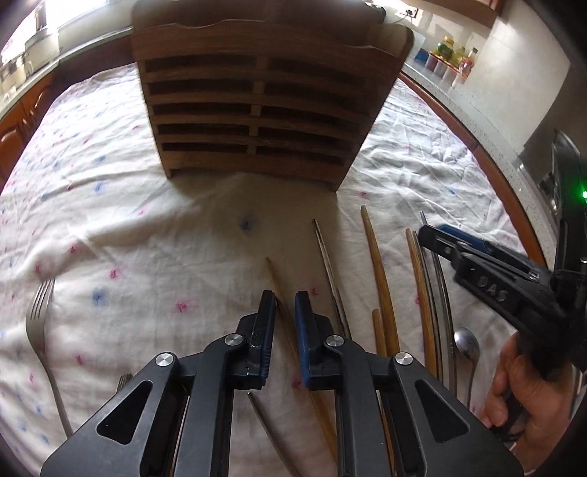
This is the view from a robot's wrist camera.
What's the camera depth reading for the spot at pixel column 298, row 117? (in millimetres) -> The spot at pixel column 298, row 117 lies at roughly 121 mm from the camera.
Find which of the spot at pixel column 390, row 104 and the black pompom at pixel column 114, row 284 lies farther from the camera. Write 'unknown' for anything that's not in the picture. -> unknown
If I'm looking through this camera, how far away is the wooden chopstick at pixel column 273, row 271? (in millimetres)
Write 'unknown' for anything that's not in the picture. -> The camera sees the wooden chopstick at pixel column 273, row 271 at a depth of 135 mm.
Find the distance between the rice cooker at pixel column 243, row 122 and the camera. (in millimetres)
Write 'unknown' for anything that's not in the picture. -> unknown
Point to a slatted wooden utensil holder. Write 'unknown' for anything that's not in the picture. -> column 257, row 110
